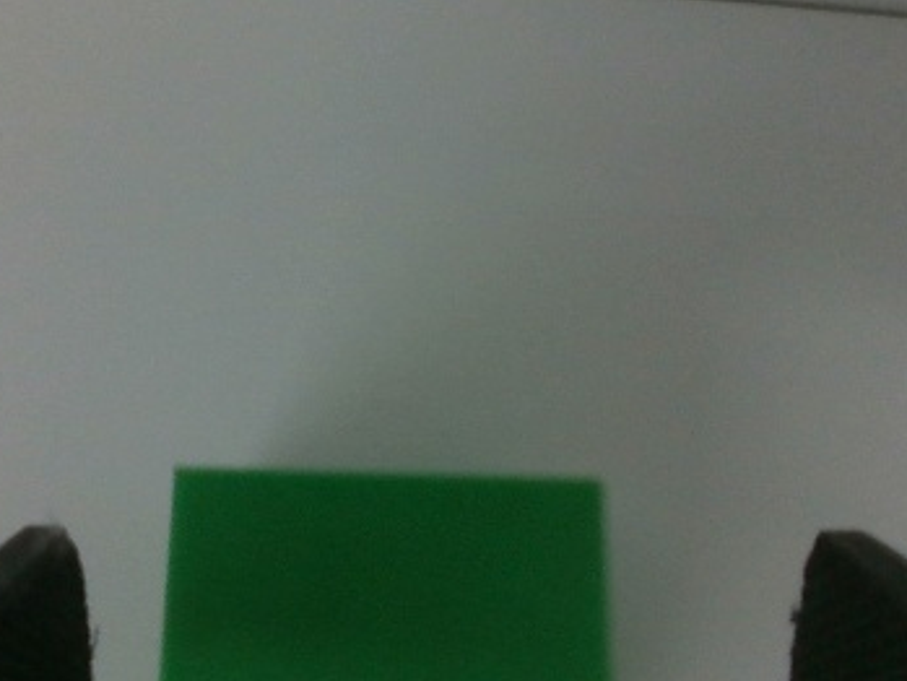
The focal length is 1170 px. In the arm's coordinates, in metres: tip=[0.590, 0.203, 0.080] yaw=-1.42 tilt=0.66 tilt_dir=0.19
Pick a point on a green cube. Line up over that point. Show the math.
Green cube: pixel (388, 617)
Going straight down, the gripper lands at: (434, 623)
Error right in the image: about -0.006 m
Error up in the image: about 0.001 m
Image right, in the arm's axes = (cos(yaw), sin(yaw)) = (cos(-1.42), sin(-1.42)) = (0.150, -0.989)
Image up, in the arm's axes = (-sin(yaw), cos(yaw)) = (0.989, 0.150)
Move = error right * image right + error up * image up = -0.006 * (0.150, -0.989) + 0.001 * (0.989, 0.150) = (0.000, 0.006) m
New position = tip + move = (0.590, 0.203) + (0.000, 0.006) = (0.590, 0.209) m
Distance to move = sqrt(0.000^2 + 0.006^2) = 0.006 m
Lined up before the move (within 0.02 m)? 0.006 < 0.02, so yes
